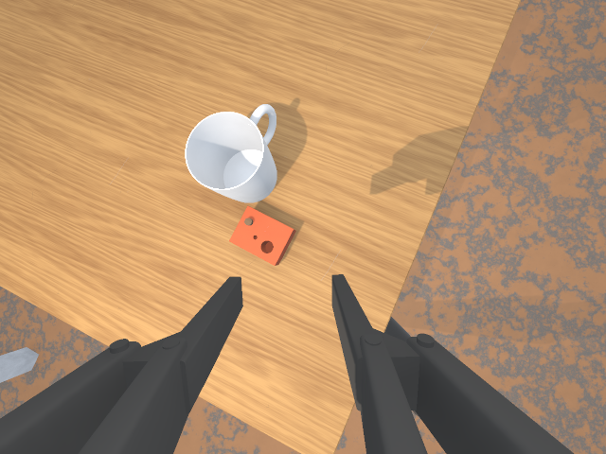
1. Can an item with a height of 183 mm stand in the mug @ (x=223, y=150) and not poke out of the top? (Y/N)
N.
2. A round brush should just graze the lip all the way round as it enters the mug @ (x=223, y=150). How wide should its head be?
About 84 mm.
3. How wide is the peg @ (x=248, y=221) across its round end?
About 10 mm.
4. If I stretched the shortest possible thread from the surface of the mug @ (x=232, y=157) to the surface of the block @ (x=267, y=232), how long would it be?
About 7 mm.
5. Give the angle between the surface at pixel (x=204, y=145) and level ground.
About 89°.
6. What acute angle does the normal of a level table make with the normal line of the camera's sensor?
About 8°.
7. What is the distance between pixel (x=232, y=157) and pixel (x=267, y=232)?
About 127 mm.
